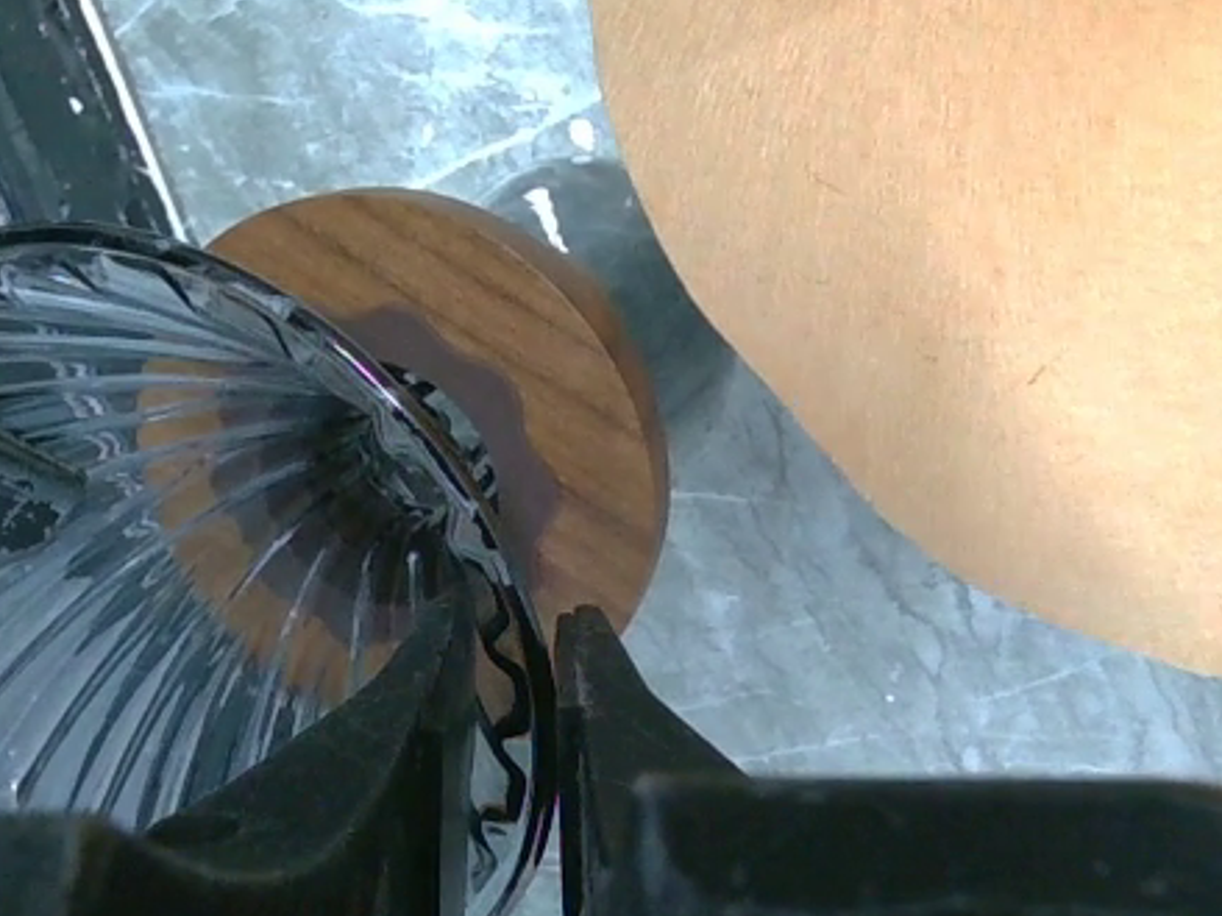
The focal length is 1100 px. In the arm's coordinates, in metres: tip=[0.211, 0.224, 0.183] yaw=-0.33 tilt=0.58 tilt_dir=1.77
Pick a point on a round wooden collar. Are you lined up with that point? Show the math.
Round wooden collar: pixel (446, 293)
Going straight down, the gripper lands at: (612, 519)
Gap right in the picture ≈ -0.028 m
Gap up in the picture ≈ 0.035 m
Picture right, in the arm's axes = (cos(yaw), sin(yaw)) = (cos(-0.33), sin(-0.33)) = (0.946, -0.324)
Picture up, in the arm's axes = (-sin(yaw), cos(yaw)) = (0.324, 0.946)
Move = gap right × picture right + gap up × picture up = -0.028 × (0.946, -0.324) + 0.035 × (0.324, 0.946) = (-0.015, 0.042) m
Goal = tip + move = (0.211, 0.224) + (-0.015, 0.042) = (0.196, 0.266) m
Length of the move = √((-0.015)² + 0.042²) = 0.045 m
Lined up (within 0.02 m)? 0.045 ≥ 0.02, so no
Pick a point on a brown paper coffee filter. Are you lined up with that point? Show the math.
Brown paper coffee filter: pixel (1028, 135)
Going straight down, the gripper lands at: (612, 519)
Gap right in the picture ≈ 0.050 m
Gap up in the picture ≈ 0.066 m
Picture right, in the arm's axes = (cos(yaw), sin(yaw)) = (cos(-0.33), sin(-0.33)) = (0.946, -0.324)
Picture up, in the arm's axes = (-sin(yaw), cos(yaw)) = (0.324, 0.946)
Move = gap right × picture right + gap up × picture up = 0.050 × (0.946, -0.324) + 0.066 × (0.324, 0.946) = (0.069, 0.046) m
Goal = tip + move = (0.211, 0.224) + (0.069, 0.046) = (0.280, 0.270) m
Length of the move = √(0.069² + 0.046²) = 0.083 m
Lined up (within 0.02 m)? 0.083 ≥ 0.02, so no
